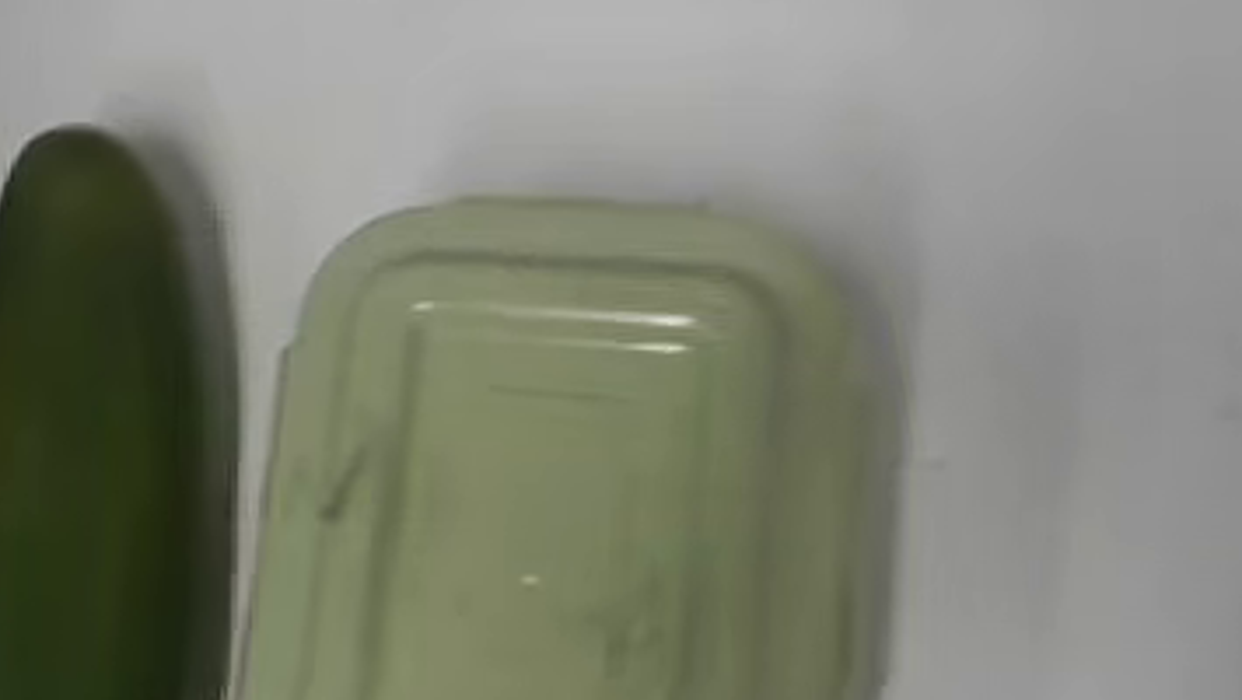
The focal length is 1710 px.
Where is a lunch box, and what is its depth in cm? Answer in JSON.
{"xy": [547, 607], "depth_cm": 30.0}
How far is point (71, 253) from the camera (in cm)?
35.6
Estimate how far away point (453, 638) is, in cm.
30.3
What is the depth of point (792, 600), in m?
0.292
